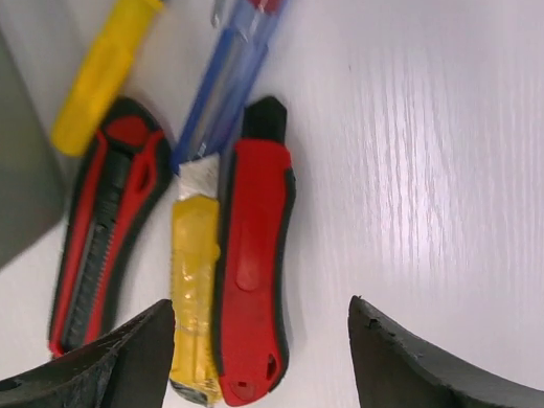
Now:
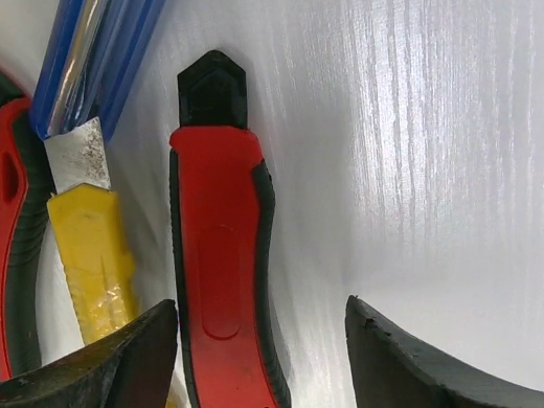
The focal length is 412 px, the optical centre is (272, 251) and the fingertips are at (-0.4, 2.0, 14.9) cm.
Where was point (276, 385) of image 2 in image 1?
[280, 336]
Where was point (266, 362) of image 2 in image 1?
[275, 315]
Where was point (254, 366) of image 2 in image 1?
[266, 317]
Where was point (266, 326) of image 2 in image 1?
[278, 286]
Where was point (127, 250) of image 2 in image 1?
[215, 241]
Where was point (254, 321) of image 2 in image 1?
[271, 281]
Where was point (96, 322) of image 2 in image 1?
[186, 291]
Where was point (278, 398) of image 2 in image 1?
[280, 347]
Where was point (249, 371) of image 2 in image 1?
[262, 321]
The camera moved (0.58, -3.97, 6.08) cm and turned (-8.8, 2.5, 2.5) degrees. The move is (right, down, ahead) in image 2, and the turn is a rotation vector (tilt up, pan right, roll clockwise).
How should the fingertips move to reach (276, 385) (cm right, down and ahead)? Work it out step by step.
Match in image 1: (280, 336)
Lens distortion: small
Corrected for the turn = (280, 336) rotated by (8.8, -2.5, -2.5) degrees = (264, 272)
Disparity in y = 272 - 385 = -113 px
Pixels from centre = 272 - 251 = 21 px
Depth = (focal length * move down - pixels from centre * move ahead) / disparity = (412 * (-3.97) - 21 * 6.08) / (-113) = (-1635.64 - 127.68) / (-113) = -1763.32 / (-113) = 15.6 cm
Right of the camera = (x - centre x) * depth / focal length = (276 - 272) * 15.6 / 412 = 0.2 cm
Down from the camera = (y - centre y) * depth / focal length = (385 - 251) * 15.6 / 412 = 5.1 cm
From the fingertips = (right, down, depth) - fingertips = (0.2, 5.1, 15.6) - (-0.4, 2.0, 14.9) = (0.6, 3.1, 0.7) cm
If I closed now, would that point be between the fingertips? no
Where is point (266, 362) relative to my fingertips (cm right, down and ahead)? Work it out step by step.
Match in image 1: (275, 315)
Lens distortion: small
Corrected for the turn = (275, 315) rotated by (8.8, -2.5, -2.5) degrees = (258, 251)
Disparity in y = 251 - 362 = -111 px
Pixels from centre = 251 - 251 = 0 px
Depth = (focal length * move down - pixels from centre * move ahead) / disparity = (412 * (-3.97) - 0 * 6.08) / (-111) = (-1635.64 - 0) / (-111) = -1635.64 / (-111) = 14.7 cm
Right of the camera = (x - centre x) * depth / focal length = (266 - 272) * 14.7 / 412 = -0.2 cm
Down from the camera = (y - centre y) * depth / focal length = (362 - 251) * 14.7 / 412 = 4.0 cm
From the fingertips = (right, down, depth) - fingertips = (-0.2, 4.0, 14.7) - (-0.4, 2.0, 14.9) = (0.2, 2.0, -0.2) cm
If I closed now, would that point be between the fingertips? maybe
